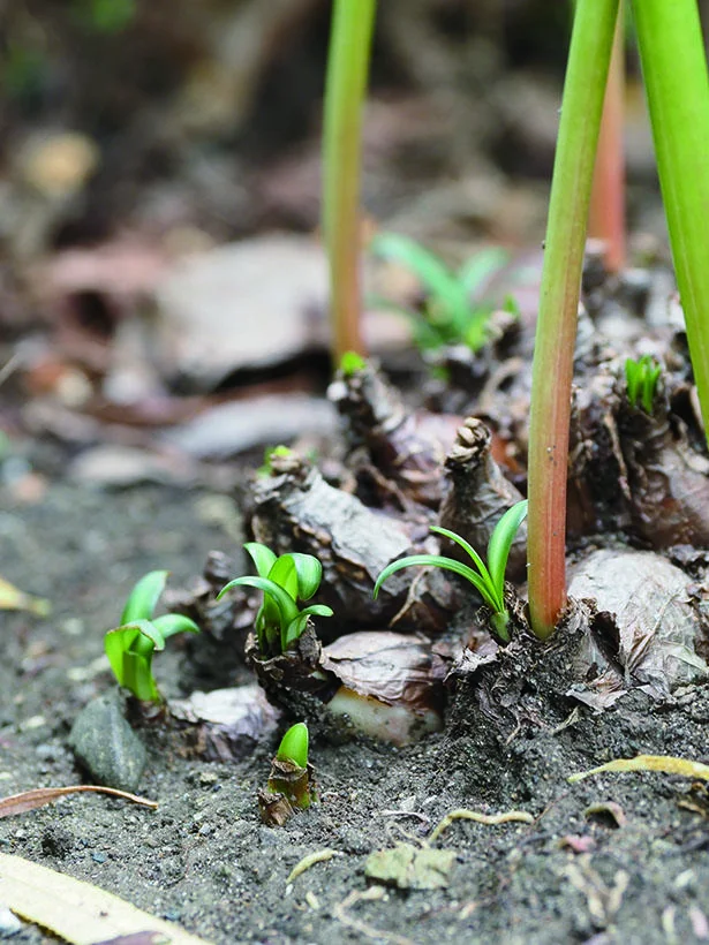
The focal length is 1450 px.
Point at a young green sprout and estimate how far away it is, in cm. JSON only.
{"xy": [482, 572], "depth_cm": 34.4}
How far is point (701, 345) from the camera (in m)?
0.33
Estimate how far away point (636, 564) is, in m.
0.38
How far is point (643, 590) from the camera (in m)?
0.37
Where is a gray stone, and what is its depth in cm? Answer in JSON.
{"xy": [108, 743], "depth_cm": 38.9}
